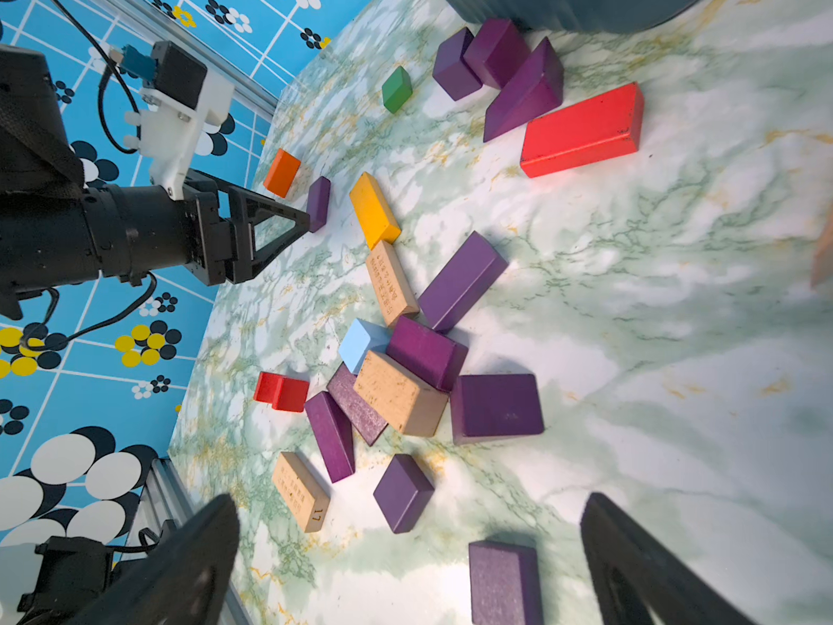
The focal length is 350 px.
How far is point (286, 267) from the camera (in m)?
0.450
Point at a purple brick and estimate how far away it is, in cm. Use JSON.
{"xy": [477, 266], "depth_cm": 21.8}
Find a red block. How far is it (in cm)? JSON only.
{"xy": [593, 131], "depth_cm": 18.7}
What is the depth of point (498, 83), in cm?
25.9
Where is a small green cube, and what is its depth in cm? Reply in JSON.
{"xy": [399, 82], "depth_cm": 34.9}
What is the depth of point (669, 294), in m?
0.156
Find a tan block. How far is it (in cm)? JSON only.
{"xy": [392, 389], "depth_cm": 21.9}
